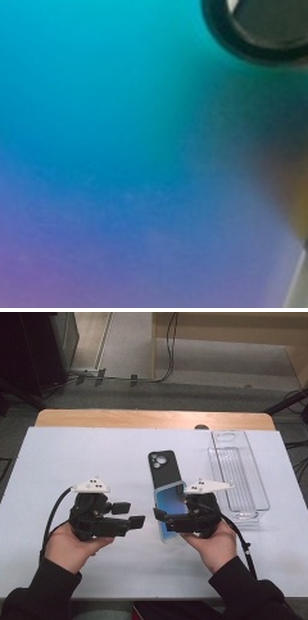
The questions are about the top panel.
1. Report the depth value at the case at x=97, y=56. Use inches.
2.5 in.
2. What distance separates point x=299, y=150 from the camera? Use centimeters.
7.7 cm.
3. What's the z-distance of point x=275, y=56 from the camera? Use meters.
0.069 m.
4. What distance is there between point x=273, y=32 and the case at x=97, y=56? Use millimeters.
170 mm.
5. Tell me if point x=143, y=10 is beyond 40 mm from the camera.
Yes.
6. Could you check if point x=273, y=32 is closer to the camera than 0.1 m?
No.
